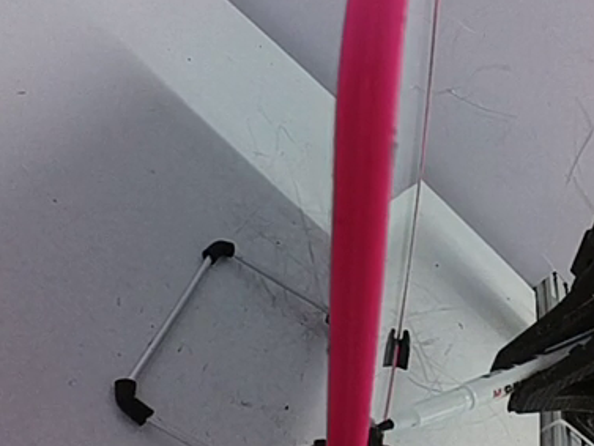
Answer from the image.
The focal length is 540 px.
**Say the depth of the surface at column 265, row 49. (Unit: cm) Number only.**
66.7

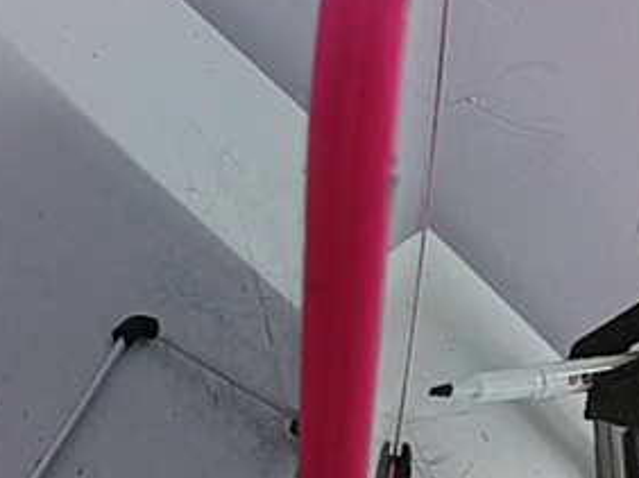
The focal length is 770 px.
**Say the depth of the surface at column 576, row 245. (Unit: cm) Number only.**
70.8

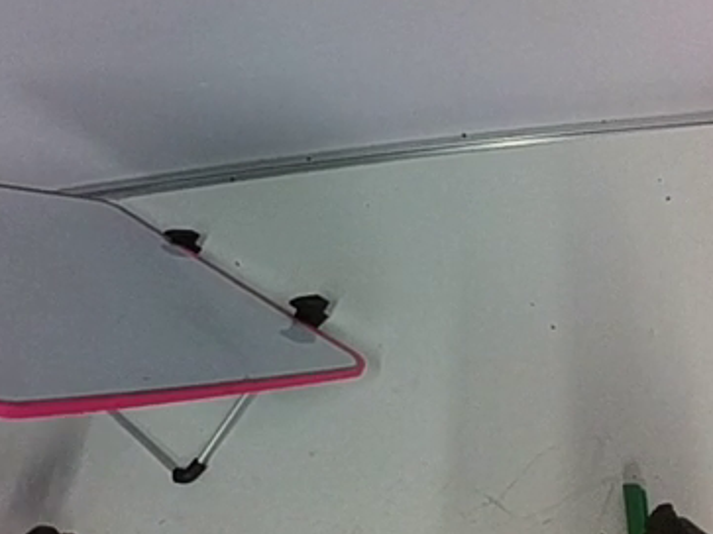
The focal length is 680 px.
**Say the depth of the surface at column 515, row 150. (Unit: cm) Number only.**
57.3

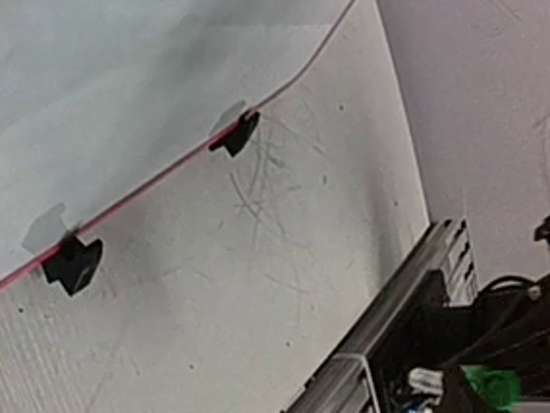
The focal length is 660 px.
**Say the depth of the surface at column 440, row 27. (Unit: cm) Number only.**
71.1

